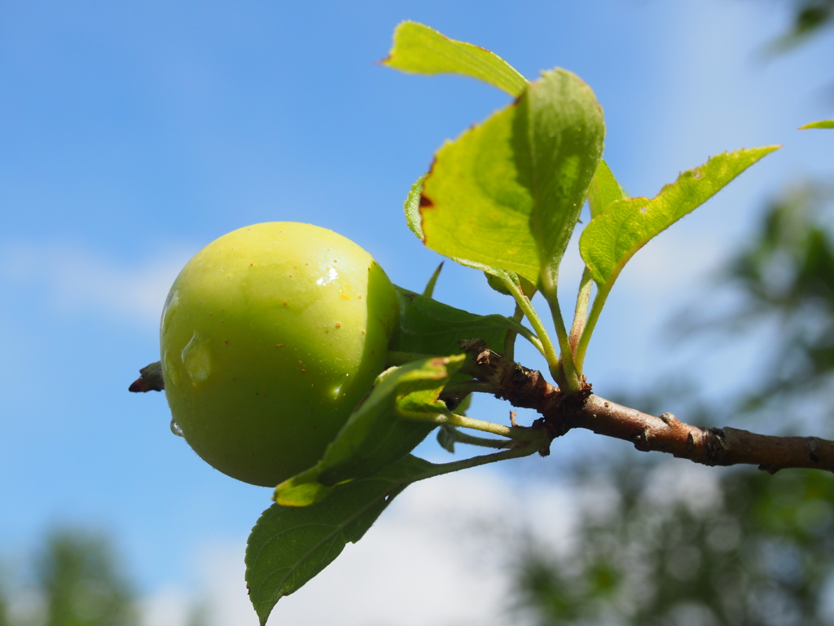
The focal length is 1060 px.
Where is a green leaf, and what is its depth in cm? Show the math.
Position in the image: (516, 179)
Edge pixels: (453, 257), (590, 90)
Size in the image = √((590 − 453)² + (257 − 90)²) = 216 px
True size ≈ 3.0 cm
Depth = focal length × true size / size in the image = 1060 × 3.0 / 216 = 14.7 cm
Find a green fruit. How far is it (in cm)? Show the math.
Position in the image: (273, 345)
Edge pixels: (217, 467), (325, 230)
Size in the image = √((325 − 217)² + (467 − 230)²) = 260 px
True size ≈ 4.0 cm
Depth = focal length × true size / size in the image = 1060 × 4.0 / 260 = 16.3 cm
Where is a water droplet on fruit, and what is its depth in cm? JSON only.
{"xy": [198, 357], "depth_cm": 15.9}
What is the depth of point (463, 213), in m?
0.147
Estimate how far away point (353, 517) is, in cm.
17.0
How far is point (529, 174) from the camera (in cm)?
14.4
